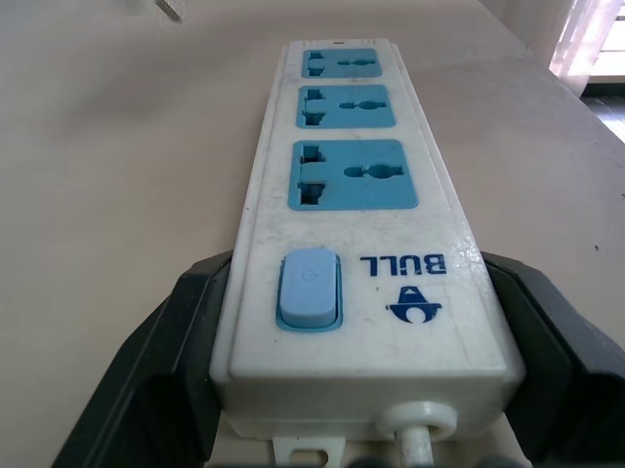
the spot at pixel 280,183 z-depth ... 104 millimeters
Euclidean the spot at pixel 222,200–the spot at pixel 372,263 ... 87 millimeters
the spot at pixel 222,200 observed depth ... 150 millimeters
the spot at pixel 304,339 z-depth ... 70 millimeters
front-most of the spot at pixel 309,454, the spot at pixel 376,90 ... the spot at pixel 309,454
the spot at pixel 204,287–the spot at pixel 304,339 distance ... 22 millimeters
